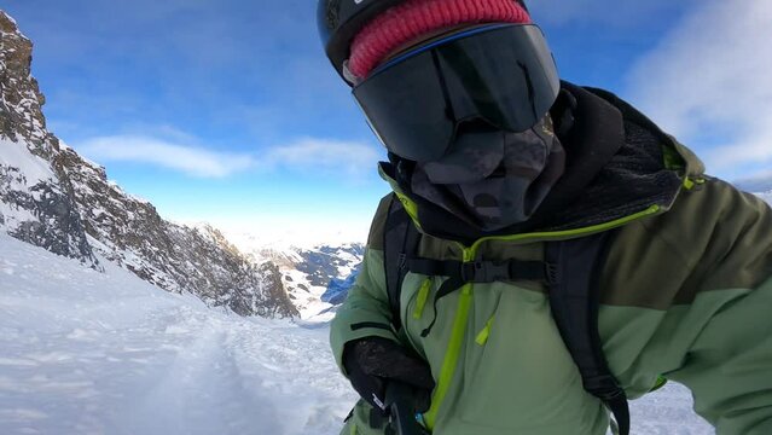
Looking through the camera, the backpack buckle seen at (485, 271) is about 22.7 in away.
